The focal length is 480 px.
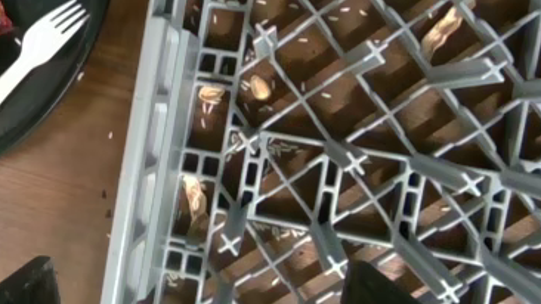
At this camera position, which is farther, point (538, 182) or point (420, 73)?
point (420, 73)

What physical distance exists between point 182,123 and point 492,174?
0.191 m

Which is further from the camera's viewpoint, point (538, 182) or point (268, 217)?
point (268, 217)

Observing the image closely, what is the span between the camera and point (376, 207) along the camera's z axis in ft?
1.047

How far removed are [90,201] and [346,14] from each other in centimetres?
22.1

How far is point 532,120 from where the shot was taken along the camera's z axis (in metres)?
0.320

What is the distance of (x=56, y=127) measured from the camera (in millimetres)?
333

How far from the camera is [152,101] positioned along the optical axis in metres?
0.237

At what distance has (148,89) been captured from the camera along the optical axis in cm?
23.1

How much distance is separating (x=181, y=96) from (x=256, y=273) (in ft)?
0.424

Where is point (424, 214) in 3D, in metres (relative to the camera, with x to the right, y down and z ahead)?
(0.094, 0.038, 0.324)

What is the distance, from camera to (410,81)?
1.060ft

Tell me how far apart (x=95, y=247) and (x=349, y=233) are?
0.178 metres

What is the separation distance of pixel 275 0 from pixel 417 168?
13.8 cm

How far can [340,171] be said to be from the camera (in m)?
0.316

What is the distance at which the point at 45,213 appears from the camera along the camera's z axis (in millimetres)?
339

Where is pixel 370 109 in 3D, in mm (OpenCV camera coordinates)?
(63, -28, 323)

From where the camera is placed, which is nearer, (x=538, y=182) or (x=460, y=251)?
(x=538, y=182)

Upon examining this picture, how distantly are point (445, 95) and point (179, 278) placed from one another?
8.27 inches

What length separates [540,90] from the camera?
0.967 ft

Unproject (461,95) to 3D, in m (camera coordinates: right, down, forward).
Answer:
(0.119, -0.037, 0.324)
